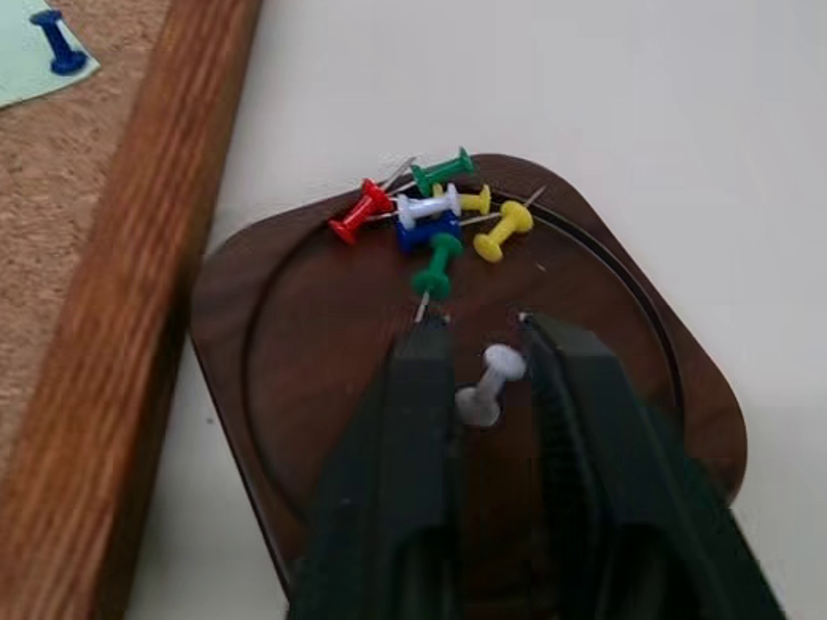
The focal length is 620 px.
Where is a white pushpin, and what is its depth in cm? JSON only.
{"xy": [487, 382], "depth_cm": 11.0}
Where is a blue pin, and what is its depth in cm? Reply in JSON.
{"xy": [61, 42], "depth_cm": 14.2}
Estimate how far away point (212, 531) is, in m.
0.103
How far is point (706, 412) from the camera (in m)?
0.118
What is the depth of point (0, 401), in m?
0.103
